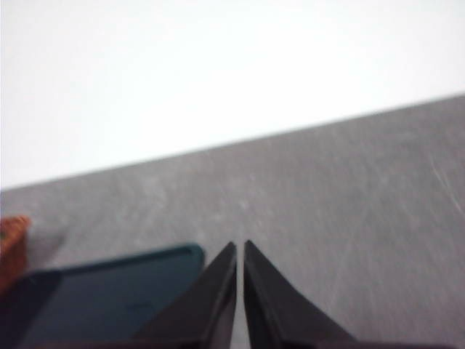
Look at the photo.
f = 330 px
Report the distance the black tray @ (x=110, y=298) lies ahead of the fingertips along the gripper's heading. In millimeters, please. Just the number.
201
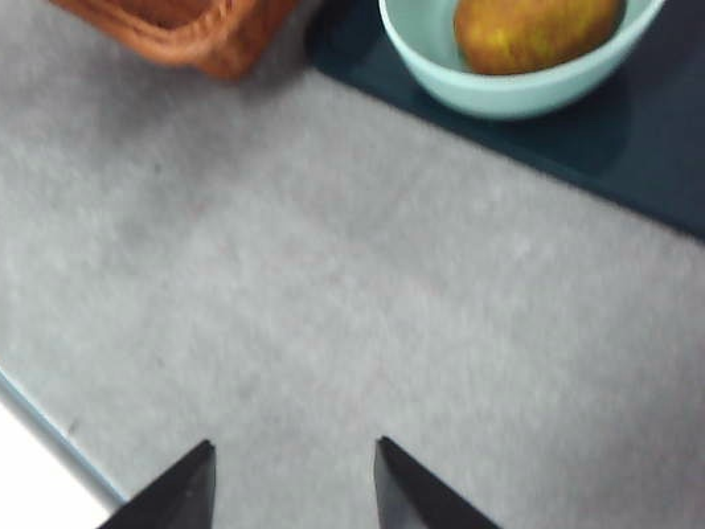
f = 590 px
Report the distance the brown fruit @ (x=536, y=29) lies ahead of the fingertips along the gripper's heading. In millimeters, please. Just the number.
187
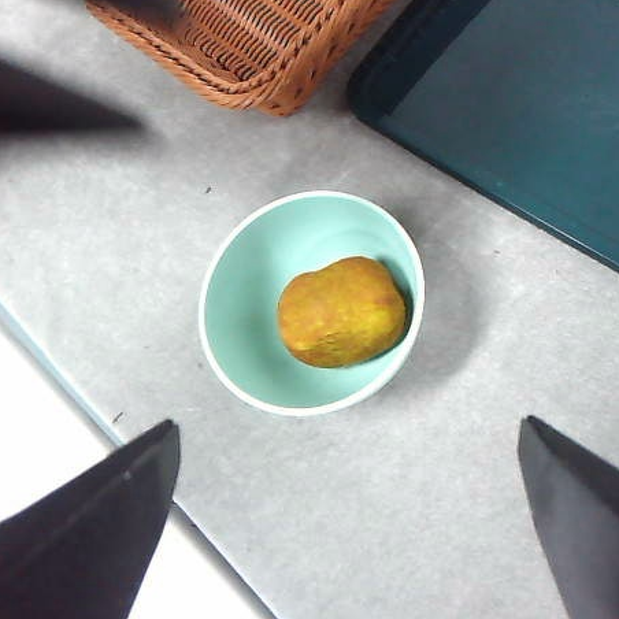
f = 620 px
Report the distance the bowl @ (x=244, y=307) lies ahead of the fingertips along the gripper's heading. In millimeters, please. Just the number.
223
